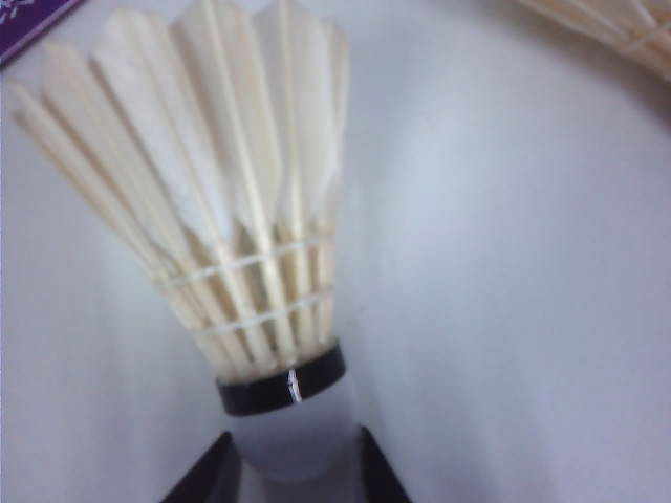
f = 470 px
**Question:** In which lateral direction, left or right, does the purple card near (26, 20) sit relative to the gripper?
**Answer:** left

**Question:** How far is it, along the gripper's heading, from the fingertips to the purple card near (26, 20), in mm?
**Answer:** 83

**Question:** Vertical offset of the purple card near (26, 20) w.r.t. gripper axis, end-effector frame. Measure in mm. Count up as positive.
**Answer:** 72

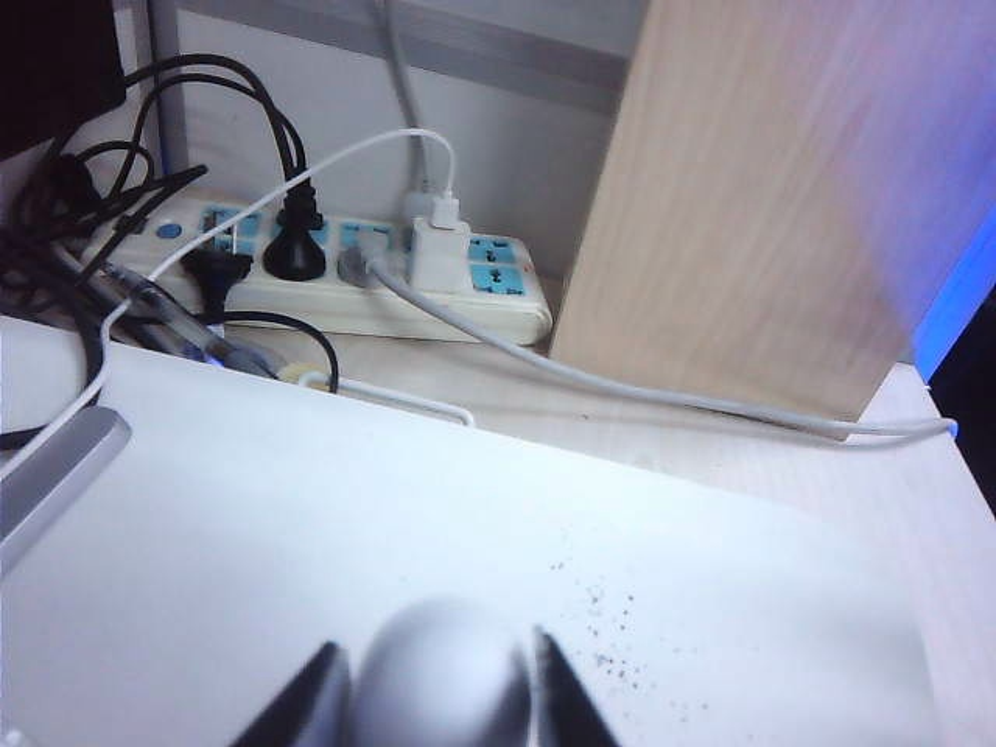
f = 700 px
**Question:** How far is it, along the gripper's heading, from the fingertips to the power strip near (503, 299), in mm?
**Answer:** 352

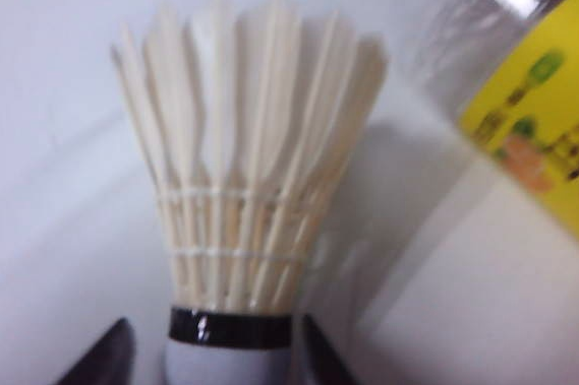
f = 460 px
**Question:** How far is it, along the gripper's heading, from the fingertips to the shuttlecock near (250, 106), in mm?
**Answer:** 19

